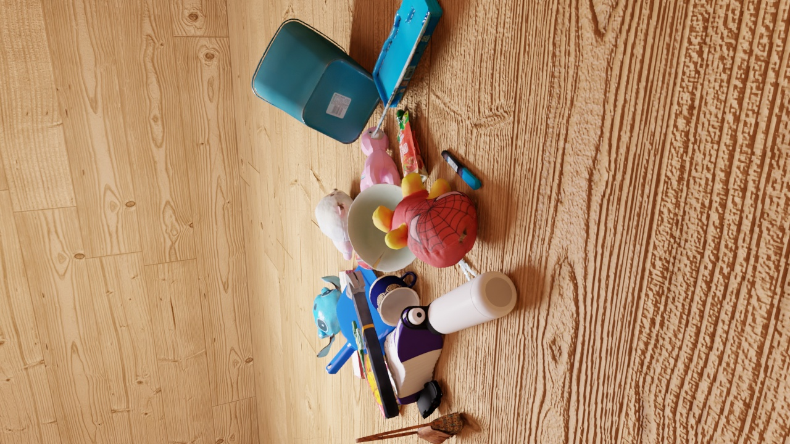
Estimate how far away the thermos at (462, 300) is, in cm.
90.8
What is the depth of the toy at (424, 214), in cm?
93.6
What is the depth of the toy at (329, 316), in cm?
156.8
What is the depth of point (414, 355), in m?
1.069
